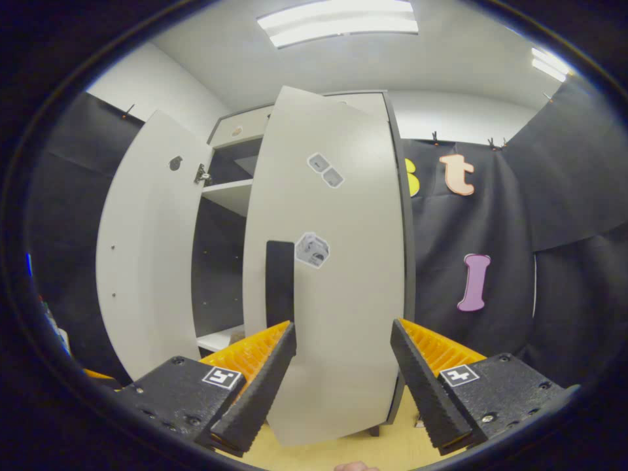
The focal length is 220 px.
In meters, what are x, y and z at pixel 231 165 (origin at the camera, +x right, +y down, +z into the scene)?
(-0.280, -0.265, 0.628)

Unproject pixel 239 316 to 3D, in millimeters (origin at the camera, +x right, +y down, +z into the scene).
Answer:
(-272, 320, 656)

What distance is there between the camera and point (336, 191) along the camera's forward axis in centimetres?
33.6

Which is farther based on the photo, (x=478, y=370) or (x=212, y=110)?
(x=212, y=110)

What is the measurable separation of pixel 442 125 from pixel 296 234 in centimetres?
137.7

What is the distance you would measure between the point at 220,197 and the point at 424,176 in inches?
35.91

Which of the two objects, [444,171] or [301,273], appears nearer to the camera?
[301,273]

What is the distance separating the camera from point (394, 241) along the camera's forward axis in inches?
13.18

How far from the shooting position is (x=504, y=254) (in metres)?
0.645

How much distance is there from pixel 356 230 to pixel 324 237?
0.057 meters

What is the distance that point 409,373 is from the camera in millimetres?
86

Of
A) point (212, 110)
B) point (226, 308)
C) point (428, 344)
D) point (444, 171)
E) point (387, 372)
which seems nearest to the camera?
point (428, 344)

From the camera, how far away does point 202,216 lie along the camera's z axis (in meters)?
0.520

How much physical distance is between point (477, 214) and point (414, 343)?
0.964 m

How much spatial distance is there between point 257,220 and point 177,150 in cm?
35.4

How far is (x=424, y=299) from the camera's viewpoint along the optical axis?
745 mm

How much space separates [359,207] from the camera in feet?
1.118

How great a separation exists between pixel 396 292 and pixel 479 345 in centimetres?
78.9

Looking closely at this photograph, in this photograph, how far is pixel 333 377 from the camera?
284 mm

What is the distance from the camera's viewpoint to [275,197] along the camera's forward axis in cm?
30.7

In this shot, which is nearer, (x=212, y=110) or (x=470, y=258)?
(x=470, y=258)

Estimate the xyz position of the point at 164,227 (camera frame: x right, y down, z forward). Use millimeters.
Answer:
(-345, -24, 389)

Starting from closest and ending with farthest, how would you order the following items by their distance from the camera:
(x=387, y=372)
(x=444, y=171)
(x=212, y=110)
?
(x=387, y=372), (x=444, y=171), (x=212, y=110)
